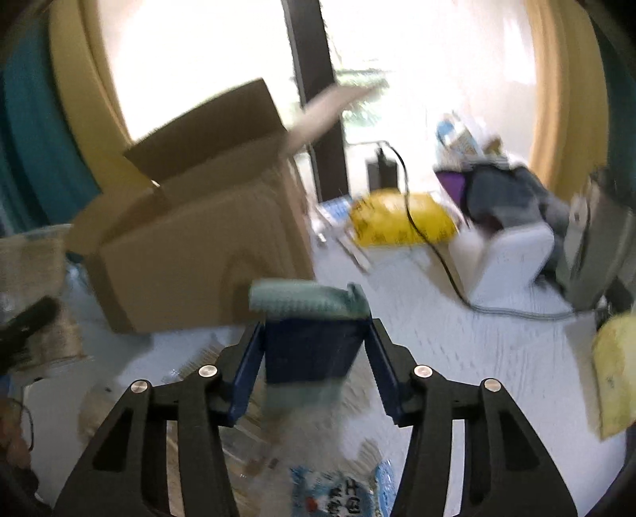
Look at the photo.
**Question:** Measure the surface at (x=227, y=432) to the surface at (x=518, y=265), straight line.
A: 6 inches
B: 20 inches
C: 11 inches
**Answer:** C

**Question:** Please compute the straight-line distance between the surface at (x=464, y=157) and the surface at (x=474, y=410).
A: 13 inches
B: 26 inches
**Answer:** A

**Question:** From where the camera is, is the surface at (x=128, y=244) the more distant one compared to the surface at (x=464, y=157)?
A: No
B: Yes
**Answer:** A

**Question:** Okay, how far behind the surface at (x=474, y=410) does the surface at (x=460, y=126) sit?
A: 9 inches
B: 17 inches
**Answer:** A

**Question:** Judging from the image, how far is the surface at (x=128, y=244) from the surface at (x=460, y=126)?
A: 78 inches
B: 37 inches
C: 18 inches
D: 9 inches
**Answer:** C

